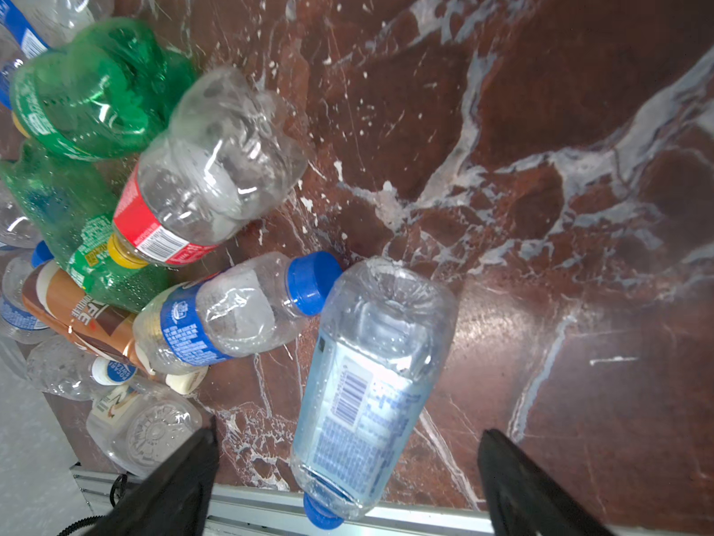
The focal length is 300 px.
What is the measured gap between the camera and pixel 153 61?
15.8cm

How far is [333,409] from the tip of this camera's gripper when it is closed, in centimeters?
4.5

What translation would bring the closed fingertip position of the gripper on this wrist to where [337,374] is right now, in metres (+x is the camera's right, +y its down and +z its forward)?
(-0.004, -0.008, 0.037)

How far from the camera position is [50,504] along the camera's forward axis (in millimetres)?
535

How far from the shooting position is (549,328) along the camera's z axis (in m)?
0.144

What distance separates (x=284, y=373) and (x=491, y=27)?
0.737 ft

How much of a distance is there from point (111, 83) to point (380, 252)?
15.7 centimetres

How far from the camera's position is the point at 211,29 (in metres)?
0.176

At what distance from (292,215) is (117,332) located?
0.601ft

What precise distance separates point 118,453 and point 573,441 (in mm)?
297

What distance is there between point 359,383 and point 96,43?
0.659 feet

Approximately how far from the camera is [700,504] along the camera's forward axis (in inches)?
5.39

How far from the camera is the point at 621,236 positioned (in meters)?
0.124

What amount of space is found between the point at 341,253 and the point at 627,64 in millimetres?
138

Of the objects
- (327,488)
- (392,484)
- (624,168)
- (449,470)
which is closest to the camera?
(624,168)

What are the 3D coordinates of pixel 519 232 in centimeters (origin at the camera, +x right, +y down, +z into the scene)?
(7.2, -1.5, 13.8)

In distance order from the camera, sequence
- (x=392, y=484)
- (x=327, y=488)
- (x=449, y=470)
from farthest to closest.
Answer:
1. (x=392, y=484)
2. (x=449, y=470)
3. (x=327, y=488)

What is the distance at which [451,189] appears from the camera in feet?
0.476

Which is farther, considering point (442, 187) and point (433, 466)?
point (433, 466)

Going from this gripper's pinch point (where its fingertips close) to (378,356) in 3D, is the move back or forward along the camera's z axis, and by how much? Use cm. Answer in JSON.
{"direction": "forward", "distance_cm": 2.6}

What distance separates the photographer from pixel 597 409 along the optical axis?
5.66 inches

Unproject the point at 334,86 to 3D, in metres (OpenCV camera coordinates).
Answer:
(-0.012, -0.087, 0.155)

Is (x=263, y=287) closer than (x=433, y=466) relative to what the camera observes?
Yes

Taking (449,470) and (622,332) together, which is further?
(449,470)

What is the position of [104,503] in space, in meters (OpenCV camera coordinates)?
(-0.464, 0.404, 0.528)

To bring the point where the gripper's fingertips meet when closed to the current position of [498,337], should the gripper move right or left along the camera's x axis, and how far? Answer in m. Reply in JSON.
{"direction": "right", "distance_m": 0.076}

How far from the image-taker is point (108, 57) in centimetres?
14.4
